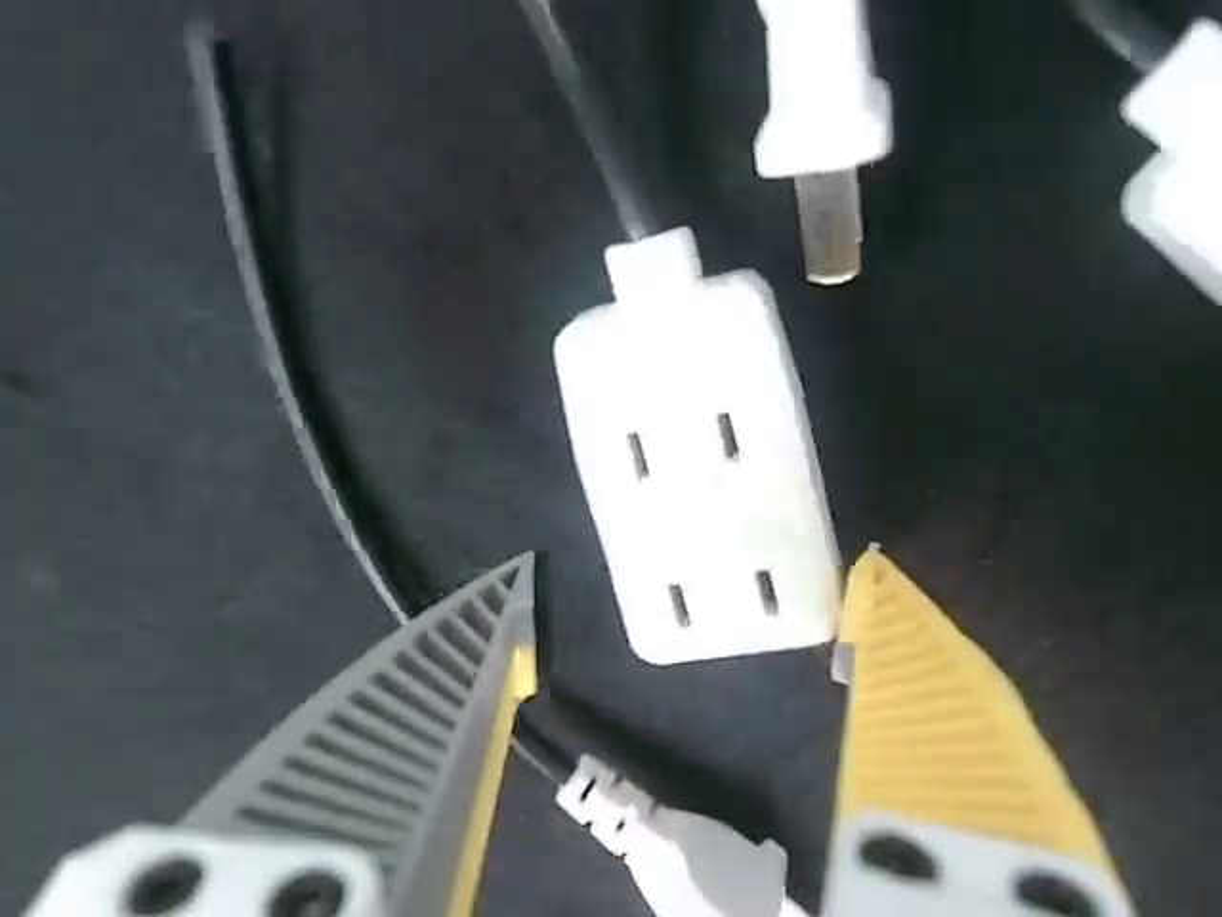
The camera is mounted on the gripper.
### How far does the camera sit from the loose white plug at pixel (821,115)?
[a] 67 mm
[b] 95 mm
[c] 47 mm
[b]

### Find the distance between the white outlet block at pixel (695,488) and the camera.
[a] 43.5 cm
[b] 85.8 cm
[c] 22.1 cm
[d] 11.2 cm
[d]

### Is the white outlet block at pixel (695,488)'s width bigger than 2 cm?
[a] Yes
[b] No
[a]

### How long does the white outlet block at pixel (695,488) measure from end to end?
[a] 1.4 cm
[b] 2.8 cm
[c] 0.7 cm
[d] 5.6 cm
[d]

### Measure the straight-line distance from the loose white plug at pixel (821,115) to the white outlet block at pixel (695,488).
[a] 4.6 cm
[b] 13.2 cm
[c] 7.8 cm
[a]

